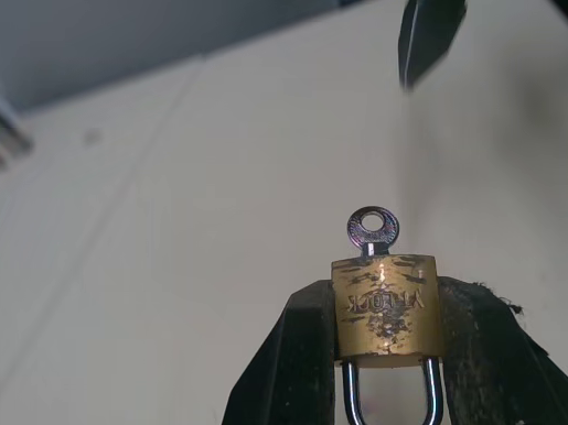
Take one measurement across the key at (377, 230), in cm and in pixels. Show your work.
Actual span ≈ 1.2 cm
Opposite edges: (347, 230), (398, 230)
Apparent span = 398 − 347 = 51 px
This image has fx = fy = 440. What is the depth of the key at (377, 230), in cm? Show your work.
Depth = focal length × actual span ÷ apparent span = 440 × 1.2 ÷ 51 = 10.4 cm
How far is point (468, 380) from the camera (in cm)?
7.4
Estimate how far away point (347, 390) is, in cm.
9.2
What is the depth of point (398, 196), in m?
0.252
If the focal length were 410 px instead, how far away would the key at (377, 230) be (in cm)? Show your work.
Depth = focal length × actual span ÷ apparent span = 410 × 1.2 ÷ 51 = 9.6 cm
